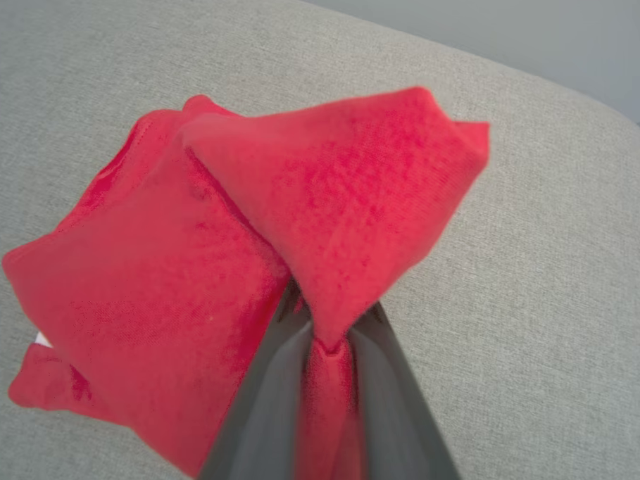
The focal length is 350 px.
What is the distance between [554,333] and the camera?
22.6 centimetres

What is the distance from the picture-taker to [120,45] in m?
0.262

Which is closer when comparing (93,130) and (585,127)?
(93,130)

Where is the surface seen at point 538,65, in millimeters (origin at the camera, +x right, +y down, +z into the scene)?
(303, -242, 474)

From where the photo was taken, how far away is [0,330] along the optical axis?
0.186m

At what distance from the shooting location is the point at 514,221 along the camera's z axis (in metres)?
0.251

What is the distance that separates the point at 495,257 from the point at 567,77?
403mm

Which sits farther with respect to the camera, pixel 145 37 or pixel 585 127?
pixel 585 127

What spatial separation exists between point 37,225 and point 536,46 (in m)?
0.580

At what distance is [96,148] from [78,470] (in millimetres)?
191

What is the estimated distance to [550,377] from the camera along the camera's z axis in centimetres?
21.5

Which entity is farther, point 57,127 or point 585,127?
point 585,127

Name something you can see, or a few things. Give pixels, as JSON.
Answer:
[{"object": "red jersey T-shirt", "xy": [162, 282]}]

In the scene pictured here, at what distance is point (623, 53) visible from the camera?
42.2 cm

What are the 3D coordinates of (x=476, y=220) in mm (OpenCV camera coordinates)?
(110, -14, 246)

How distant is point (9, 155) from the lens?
21.7 centimetres

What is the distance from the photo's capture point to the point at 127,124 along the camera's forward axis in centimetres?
23.5

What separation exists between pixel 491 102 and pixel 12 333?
380mm
